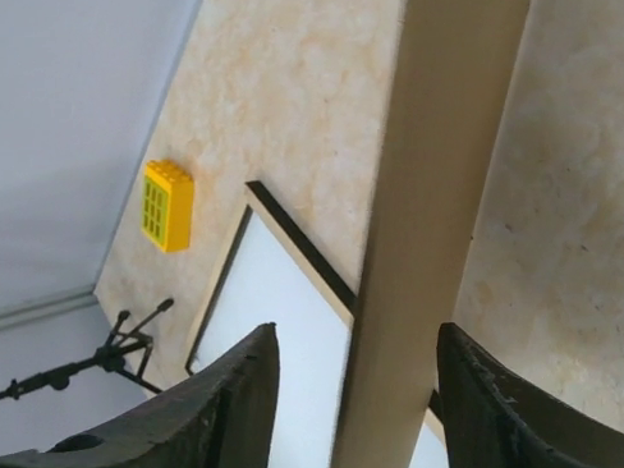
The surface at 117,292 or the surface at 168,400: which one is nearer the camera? The surface at 168,400
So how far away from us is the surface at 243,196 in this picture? 59.5 cm
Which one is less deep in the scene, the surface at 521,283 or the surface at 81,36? The surface at 521,283
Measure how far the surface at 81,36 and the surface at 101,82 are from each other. 7.0 cm
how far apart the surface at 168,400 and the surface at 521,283 34.7 cm
